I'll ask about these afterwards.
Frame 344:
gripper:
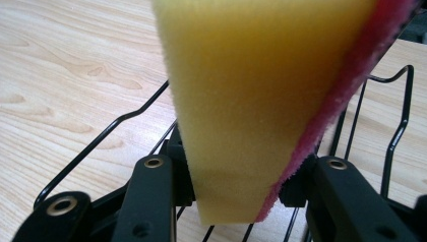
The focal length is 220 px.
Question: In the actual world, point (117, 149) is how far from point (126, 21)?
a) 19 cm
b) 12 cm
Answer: a

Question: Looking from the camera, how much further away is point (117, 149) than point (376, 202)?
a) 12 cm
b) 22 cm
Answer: a

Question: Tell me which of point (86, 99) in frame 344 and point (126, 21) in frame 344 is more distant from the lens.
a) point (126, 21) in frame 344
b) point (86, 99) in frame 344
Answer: a

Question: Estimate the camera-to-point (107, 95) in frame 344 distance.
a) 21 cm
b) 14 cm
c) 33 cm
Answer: a

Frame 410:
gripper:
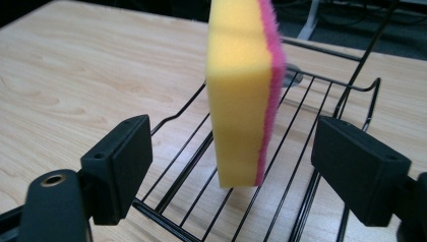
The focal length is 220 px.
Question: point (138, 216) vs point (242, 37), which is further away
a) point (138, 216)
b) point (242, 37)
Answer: a

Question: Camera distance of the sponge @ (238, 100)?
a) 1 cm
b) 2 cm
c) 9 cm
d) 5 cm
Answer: c

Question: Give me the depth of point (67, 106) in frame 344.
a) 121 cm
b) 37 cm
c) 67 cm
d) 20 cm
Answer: d

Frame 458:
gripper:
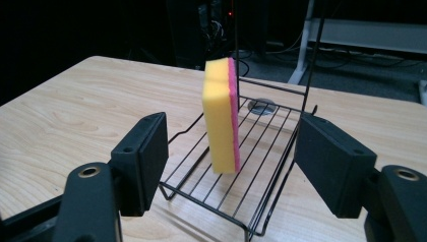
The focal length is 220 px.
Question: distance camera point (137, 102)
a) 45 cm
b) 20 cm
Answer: a

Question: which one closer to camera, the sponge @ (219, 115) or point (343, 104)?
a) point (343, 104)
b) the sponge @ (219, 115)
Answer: b

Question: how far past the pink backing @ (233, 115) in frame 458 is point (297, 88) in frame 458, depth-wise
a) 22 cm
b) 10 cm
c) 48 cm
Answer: a

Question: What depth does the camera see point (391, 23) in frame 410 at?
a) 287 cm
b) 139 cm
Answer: b

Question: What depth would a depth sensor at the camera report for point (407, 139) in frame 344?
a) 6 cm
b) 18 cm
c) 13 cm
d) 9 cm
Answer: b

